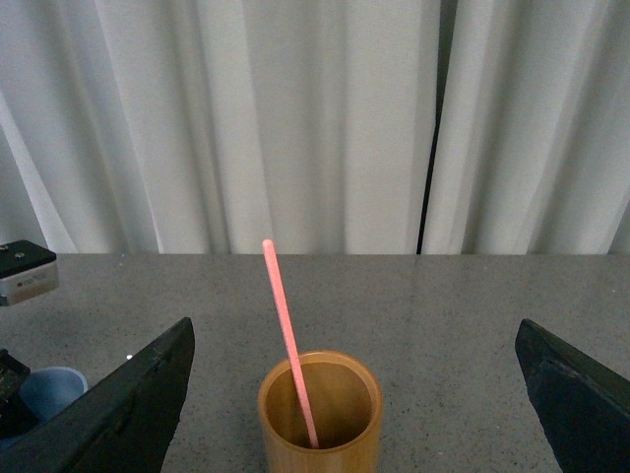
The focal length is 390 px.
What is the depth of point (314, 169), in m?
0.609
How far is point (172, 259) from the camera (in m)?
0.644
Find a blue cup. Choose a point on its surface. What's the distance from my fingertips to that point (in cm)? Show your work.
Where the fingertips would meet: at (346, 330), depth ≈ 10.0 cm
Blue cup: at (51, 388), depth ≈ 30.5 cm
Ahead = object depth - fingertip depth = 30.5 - 10.0 = 20.5 cm
Right of the fingertips ≈ -21.5 cm
Down from the fingertips ≈ 9.3 cm
Total distance = √(ahead² + right² + down²) = √(20.5² + (-21.5)² + 9.3²) = 31.1 cm
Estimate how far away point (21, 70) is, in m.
0.510
